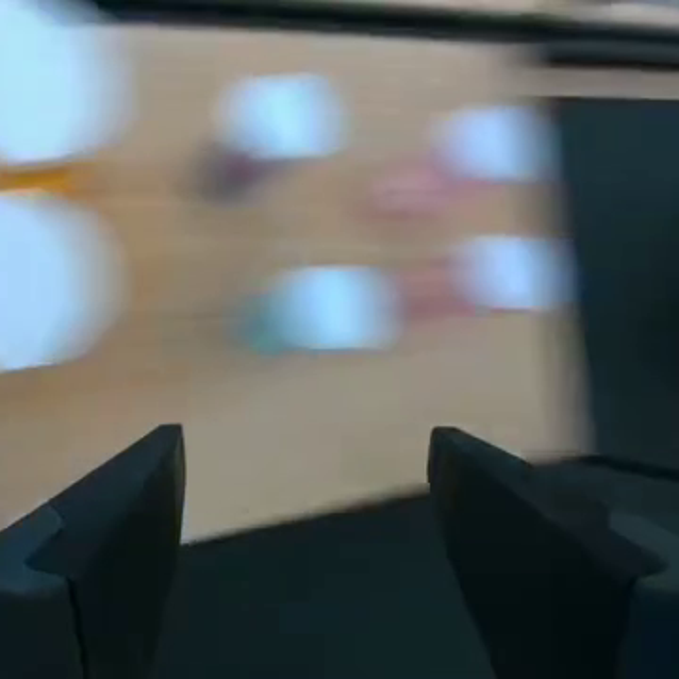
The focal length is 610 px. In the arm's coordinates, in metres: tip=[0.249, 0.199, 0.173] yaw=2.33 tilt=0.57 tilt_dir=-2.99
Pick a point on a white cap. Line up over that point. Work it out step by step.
White cap: pixel (4, 276)
Where the gripper would land: (167, 431)
Gap right in the image ≈ -0.055 m
Gap up in the image ≈ 0.040 m
Image right, in the arm's axes = (cos(yaw), sin(yaw)) = (cos(2.33), sin(2.33)) = (-0.688, 0.725)
Image up, in the arm's axes = (-sin(yaw), cos(yaw)) = (-0.725, -0.688)
Move = gap right · image right + gap up · image up = -0.055 · (-0.688, 0.725) + 0.040 · (-0.725, -0.688) = (0.009, -0.067) m
Goal = tip + move = (0.249, 0.199) + (0.009, -0.067) = (0.258, 0.132) m
Length of the move = √(0.009² + (-0.067)²) = 0.068 m
Lined up to begin with (within 0.02 m)? 0.068 ≥ 0.02, so no
